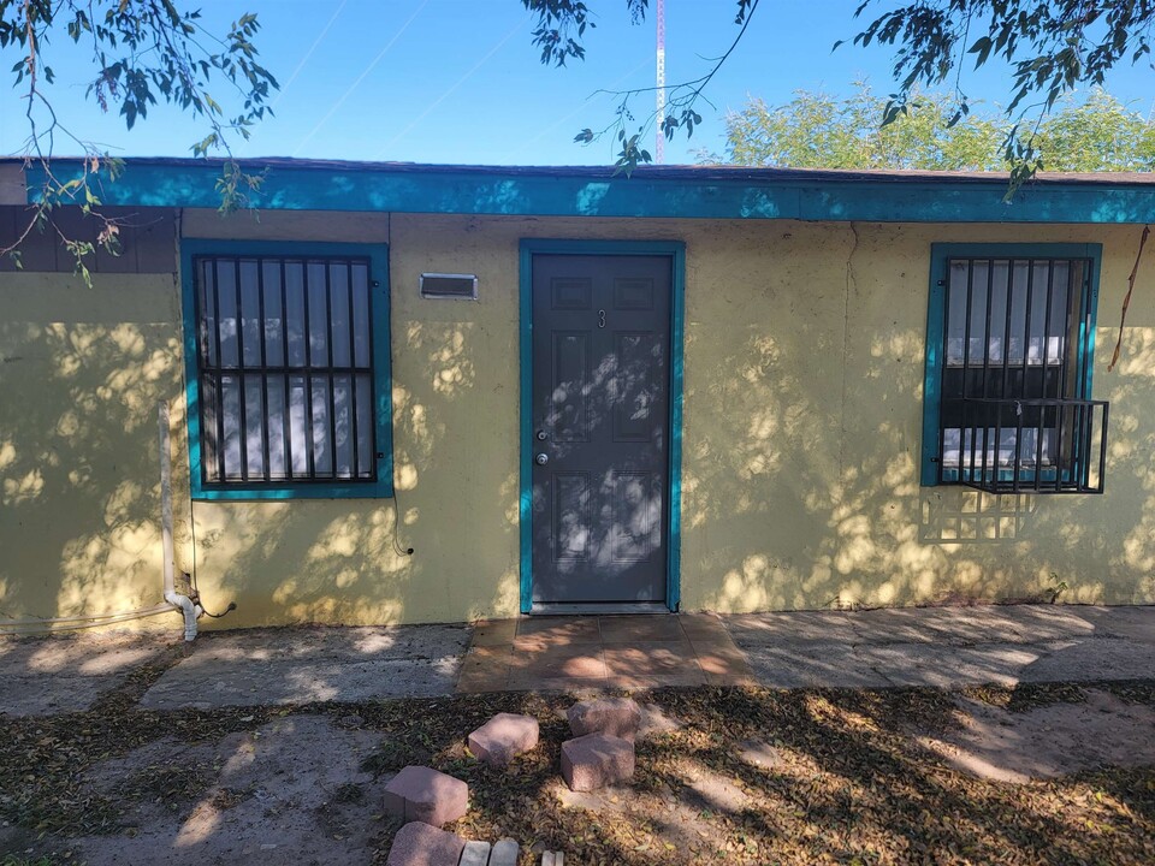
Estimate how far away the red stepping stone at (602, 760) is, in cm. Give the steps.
Opposite edges: (560, 763), (635, 763)
Actual span ≈ 29.3 cm
Span in the image = 635 - 560 = 75 px
Focal length ≈ 730 px
Distance from the camera = focal length * actual span / span in the image = 730 * 29.3 / 75 = 285.2 cm
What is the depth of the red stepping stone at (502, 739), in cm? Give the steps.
Opposite edges: (472, 754), (537, 720)
Actual span ≈ 30.8 cm
Span in the image = sqrt((537 - 472)^2 + (754 - 720)^2) = 73 px
Distance from the camera = focal length * actual span / span in the image = 730 * 30.8 / 73 = 308.0 cm
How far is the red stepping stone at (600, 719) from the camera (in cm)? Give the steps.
Opposite edges: (566, 716), (642, 719)
Actual span ≈ 32.7 cm
Span in the image = sqrt((642 - 566)^2 + (719 - 716)^2) = 76 px
Distance from the camera = focal length * actual span / span in the image = 730 * 32.7 / 76 = 314.1 cm
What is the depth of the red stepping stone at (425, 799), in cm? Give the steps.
Opposite edges: (382, 796), (469, 796)
Actual span ≈ 31.1 cm
Span in the image = 469 - 382 = 87 px
Distance from the camera = focal length * actual span / span in the image = 730 * 31.1 / 87 = 261.0 cm
